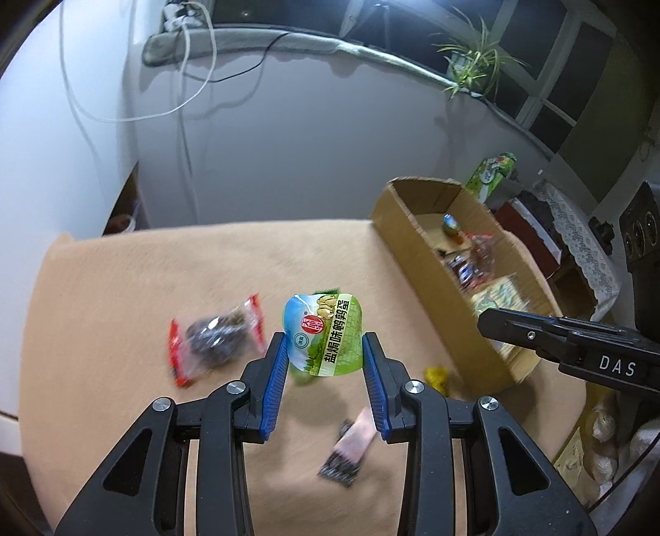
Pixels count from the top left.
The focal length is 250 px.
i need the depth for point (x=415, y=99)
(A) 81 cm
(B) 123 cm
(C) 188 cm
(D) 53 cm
(D)

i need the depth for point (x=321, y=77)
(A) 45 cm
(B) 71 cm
(A)

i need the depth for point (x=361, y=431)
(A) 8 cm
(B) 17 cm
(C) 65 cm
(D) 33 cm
(B)

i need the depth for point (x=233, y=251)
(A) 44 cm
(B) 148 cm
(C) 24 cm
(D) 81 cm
(C)

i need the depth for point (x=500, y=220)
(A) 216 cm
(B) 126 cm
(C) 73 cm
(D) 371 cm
(C)

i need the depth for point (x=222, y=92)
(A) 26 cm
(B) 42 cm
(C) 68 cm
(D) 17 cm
(B)

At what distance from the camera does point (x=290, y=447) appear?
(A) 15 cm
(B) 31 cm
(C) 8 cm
(A)

